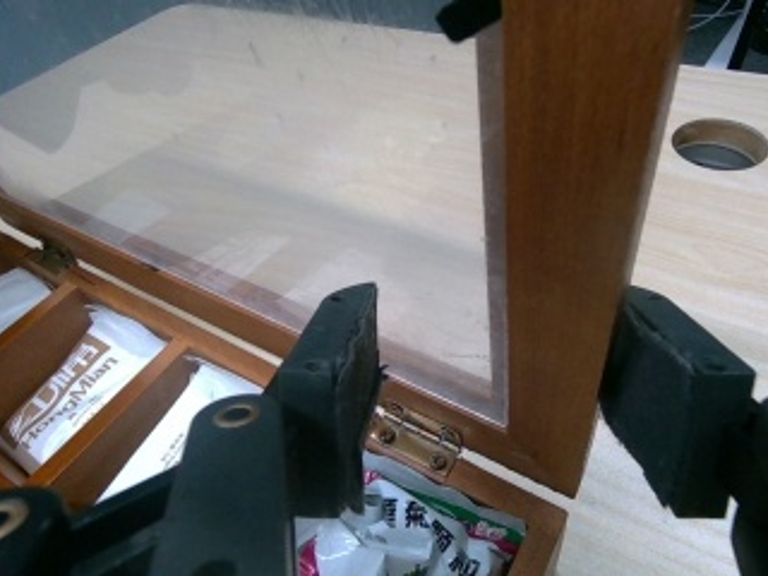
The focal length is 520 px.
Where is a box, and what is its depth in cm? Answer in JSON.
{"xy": [243, 157], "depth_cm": 9.3}
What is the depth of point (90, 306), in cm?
19.3
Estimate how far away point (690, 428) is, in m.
0.071
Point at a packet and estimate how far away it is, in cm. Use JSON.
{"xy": [116, 346], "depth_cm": 19.1}
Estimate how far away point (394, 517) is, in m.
0.129
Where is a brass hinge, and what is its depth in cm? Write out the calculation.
Location: (411, 438)
Edges: (405, 460), (424, 416)
Size in pixels = √((424 − 405)² + (460 − 416)²) = 48 px
True size ≈ 1.2 cm
Distance = focal length × true size ÷ size in pixels = 520 × 1.2 ÷ 48 = 13.0 cm
